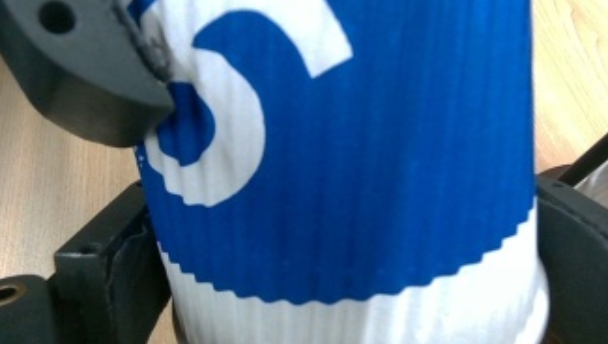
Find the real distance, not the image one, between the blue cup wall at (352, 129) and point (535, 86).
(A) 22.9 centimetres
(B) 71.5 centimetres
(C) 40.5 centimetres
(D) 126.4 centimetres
(A)
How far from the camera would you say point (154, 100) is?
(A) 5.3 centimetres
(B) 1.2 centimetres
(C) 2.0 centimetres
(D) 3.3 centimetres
(A)
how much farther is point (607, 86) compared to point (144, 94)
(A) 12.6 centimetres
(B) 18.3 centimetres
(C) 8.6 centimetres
(B)
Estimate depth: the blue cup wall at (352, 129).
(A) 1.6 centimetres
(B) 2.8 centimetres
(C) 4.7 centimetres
(C)
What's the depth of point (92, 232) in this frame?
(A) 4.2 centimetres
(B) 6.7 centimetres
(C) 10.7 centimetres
(B)
